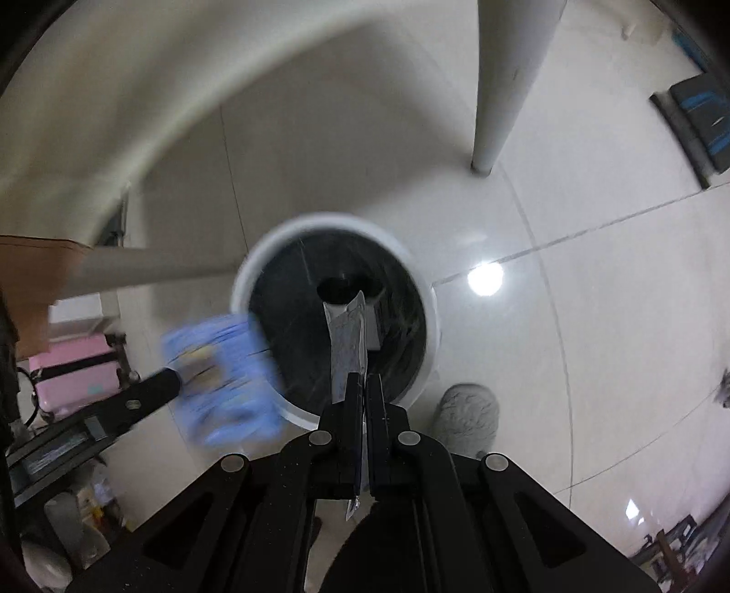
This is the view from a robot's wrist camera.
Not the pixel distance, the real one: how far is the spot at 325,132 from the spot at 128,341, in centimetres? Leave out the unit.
106.7
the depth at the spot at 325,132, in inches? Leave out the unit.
21.3
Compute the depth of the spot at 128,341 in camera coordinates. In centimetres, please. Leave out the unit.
85.6
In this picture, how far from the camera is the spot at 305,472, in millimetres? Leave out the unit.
64
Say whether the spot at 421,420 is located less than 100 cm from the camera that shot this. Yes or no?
Yes.
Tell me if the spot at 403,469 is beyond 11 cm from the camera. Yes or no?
No.
